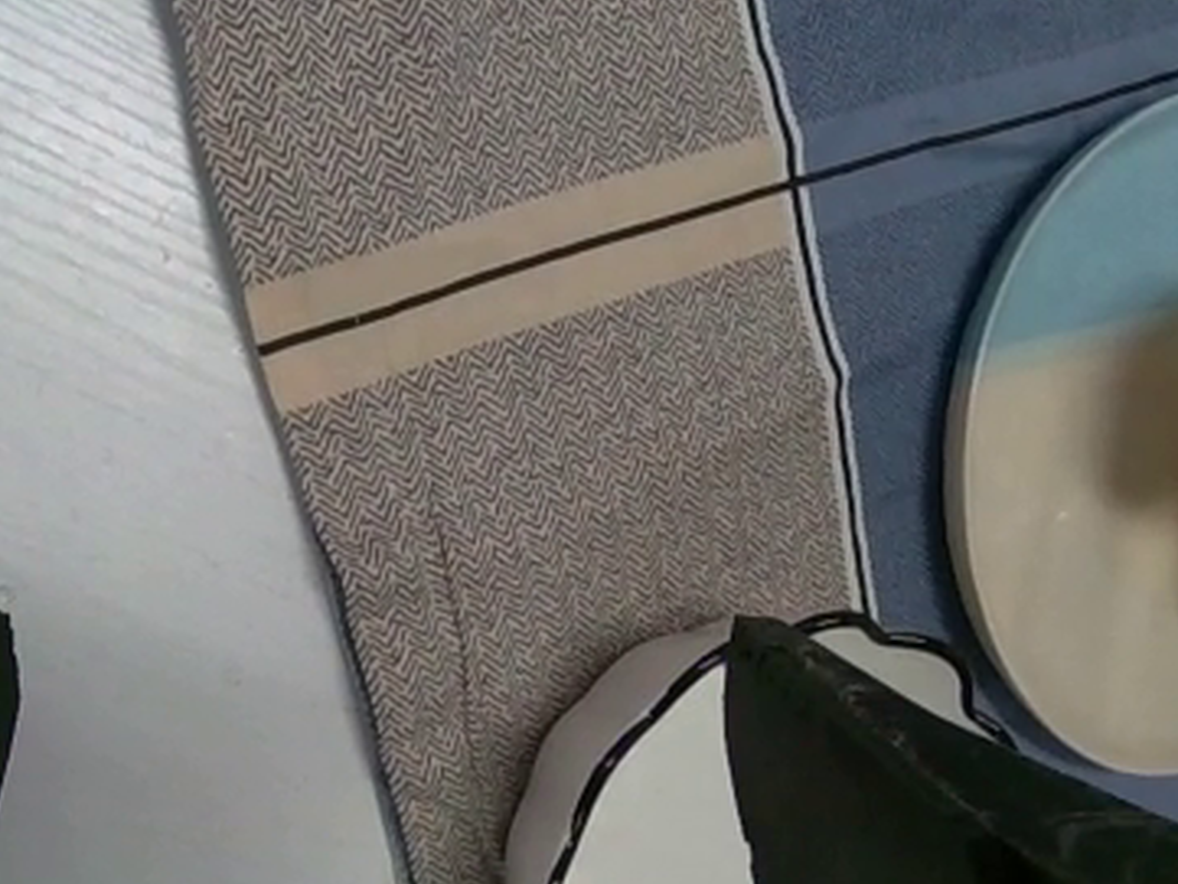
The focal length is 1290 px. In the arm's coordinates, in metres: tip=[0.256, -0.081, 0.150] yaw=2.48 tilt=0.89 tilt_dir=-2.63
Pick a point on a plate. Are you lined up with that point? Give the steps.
Plate: at (1147, 272)
Spot straight below the gripper: (110, 525)
Offset right in the image ≈ 0.299 m
Offset up in the image ≈ 0.063 m
Image right, in the arm's axes = (cos(yaw), sin(yaw)) = (cos(2.48), sin(2.48)) = (-0.789, 0.614)
Image up, in the arm's axes = (-sin(yaw), cos(yaw)) = (-0.614, -0.789)
Move = offset right · image right + offset up · image up = 0.299 · (-0.789, 0.614) + 0.063 · (-0.614, -0.789) = (-0.275, 0.134) m
Target = tip + move = (0.256, -0.081) + (-0.275, 0.134) = (-0.019, 0.053) m
Length of the move = √((-0.275)² + 0.134²) = 0.306 m
Lined up (within 0.02 m)? 0.306 ≥ 0.02, so no
